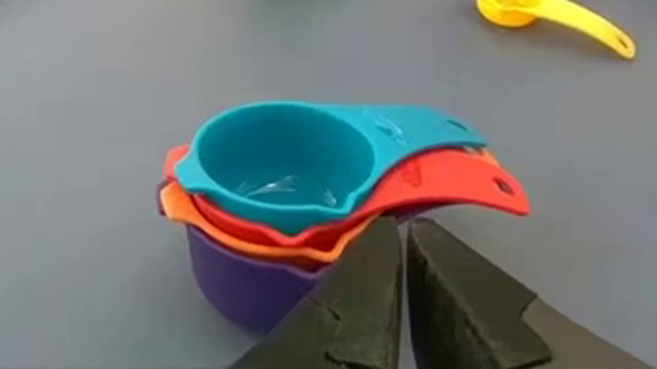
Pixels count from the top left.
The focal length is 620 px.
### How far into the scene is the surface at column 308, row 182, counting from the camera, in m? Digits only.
0.256

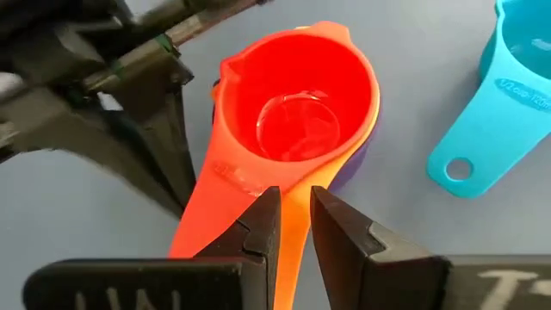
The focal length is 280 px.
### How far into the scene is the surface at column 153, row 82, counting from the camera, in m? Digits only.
0.123

